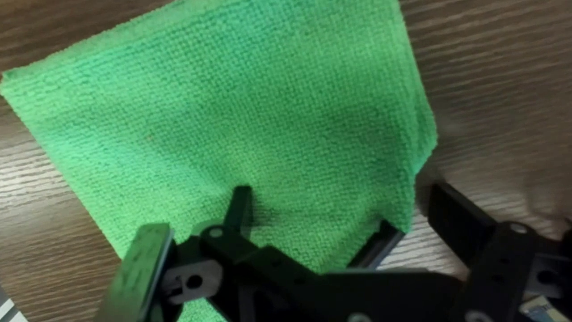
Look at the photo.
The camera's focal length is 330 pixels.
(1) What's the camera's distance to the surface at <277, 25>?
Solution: 0.128m.
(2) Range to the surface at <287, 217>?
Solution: 0.154m.
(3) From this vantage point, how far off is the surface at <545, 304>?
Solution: 0.172m.
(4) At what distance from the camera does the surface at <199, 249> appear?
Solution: 0.111m.
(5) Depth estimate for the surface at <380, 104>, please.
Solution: 0.135m.
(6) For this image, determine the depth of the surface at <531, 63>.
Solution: 0.135m.
